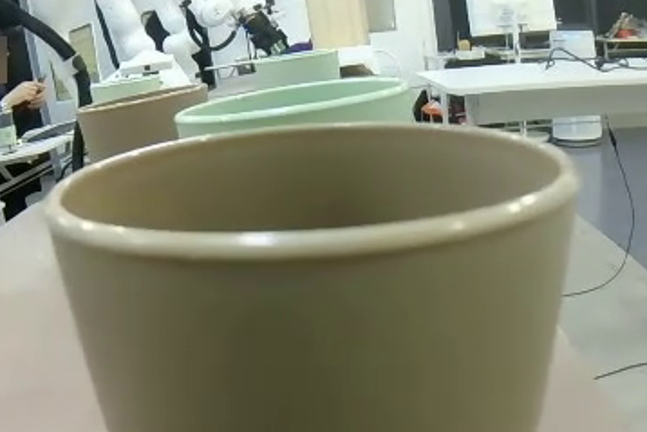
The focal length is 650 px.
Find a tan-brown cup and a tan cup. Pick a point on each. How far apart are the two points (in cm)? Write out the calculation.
Tan-brown cup: at (315, 308), depth ≈ 5.9 cm
Tan cup: at (138, 122), depth ≈ 37.3 cm
Difference across the image ≈ 13.0 cm
Depth difference = 37.3 - 5.9 = 31.4 cm
Distance = sqrt(difference across the image^2 + depth difference^2) = sqrt(13.0^2 + 31.4^2) = 34.0 cm
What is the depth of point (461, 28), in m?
5.74
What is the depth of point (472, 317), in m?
0.06
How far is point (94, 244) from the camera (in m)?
0.07
